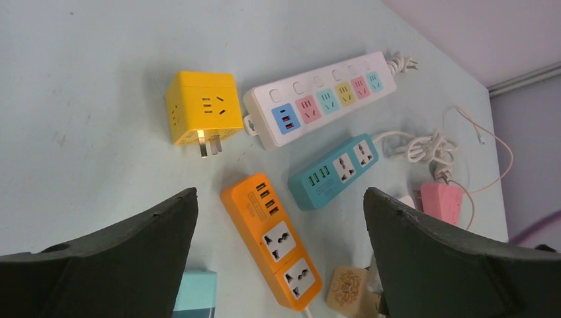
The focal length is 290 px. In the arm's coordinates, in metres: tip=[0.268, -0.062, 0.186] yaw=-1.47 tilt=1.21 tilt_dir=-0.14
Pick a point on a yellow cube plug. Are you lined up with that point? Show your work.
Yellow cube plug: at (201, 94)
Going straight down, the gripper lands at: (187, 217)
Offset right in the image ~ -0.013 m (measured parallel to the ground, though from here the point appears right of the landing spot)
Offset up in the image ~ 0.111 m
Image right, in the arm's axes = (cos(yaw), sin(yaw)) = (cos(-1.47), sin(-1.47)) = (0.101, -0.995)
Image up, in the arm's axes = (-sin(yaw), cos(yaw)) = (0.995, 0.101)
Move = offset right * image right + offset up * image up = -0.013 * (0.101, -0.995) + 0.111 * (0.995, 0.101) = (0.109, 0.024) m
Target = tip + move = (0.268, -0.062) + (0.109, 0.024) = (0.377, -0.038) m
Distance to move = sqrt(0.109**2 + 0.024**2) = 0.112 m
Lined up (within 0.02 m)? 0.112 >= 0.02, so no
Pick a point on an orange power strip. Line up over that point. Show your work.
Orange power strip: at (250, 199)
Going straight down, the gripper lands at: (187, 217)
Offset right in the image ~ 0.057 m
Offset up in the image ~ 0.020 m
Image right, in the arm's axes = (cos(yaw), sin(yaw)) = (cos(-1.47), sin(-1.47)) = (0.101, -0.995)
Image up, in the arm's axes = (-sin(yaw), cos(yaw)) = (0.995, 0.101)
Move = offset right * image right + offset up * image up = 0.057 * (0.101, -0.995) + 0.020 * (0.995, 0.101) = (0.026, -0.055) m
Target = tip + move = (0.268, -0.062) + (0.026, -0.055) = (0.294, -0.117) m
Distance to move = sqrt(0.026**2 + (-0.055)**2) = 0.061 m
Lined up before the move (within 0.02 m)? 0.061 >= 0.02, so no
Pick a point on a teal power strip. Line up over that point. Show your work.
Teal power strip: at (316, 185)
Going straight down, the gripper lands at: (187, 217)
Offset right in the image ~ 0.150 m
Offset up in the image ~ 0.045 m
Image right, in the arm's axes = (cos(yaw), sin(yaw)) = (cos(-1.47), sin(-1.47)) = (0.101, -0.995)
Image up, in the arm's axes = (-sin(yaw), cos(yaw)) = (0.995, 0.101)
Move = offset right * image right + offset up * image up = 0.150 * (0.101, -0.995) + 0.045 * (0.995, 0.101) = (0.060, -0.145) m
Target = tip + move = (0.268, -0.062) + (0.060, -0.145) = (0.328, -0.207) m
Distance to move = sqrt(0.060**2 + (-0.145)**2) = 0.157 m
Lined up before the move (within 0.02 m)? 0.157 >= 0.02, so no
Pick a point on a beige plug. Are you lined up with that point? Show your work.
Beige plug: at (351, 299)
Going straight down, the gripper lands at: (187, 217)
Offset right in the image ~ 0.194 m
Offset up in the image ~ -0.092 m
Image right, in the arm's axes = (cos(yaw), sin(yaw)) = (cos(-1.47), sin(-1.47)) = (0.101, -0.995)
Image up, in the arm's axes = (-sin(yaw), cos(yaw)) = (0.995, 0.101)
Move = offset right * image right + offset up * image up = 0.194 * (0.101, -0.995) + (-0.092) * (0.995, 0.101) = (-0.072, -0.202) m
Target = tip + move = (0.268, -0.062) + (-0.072, -0.202) = (0.196, -0.264) m
Distance to move = sqrt((-0.072)**2 + (-0.202)**2) = 0.214 m
Lined up (within 0.02 m)? 0.214 >= 0.02, so no
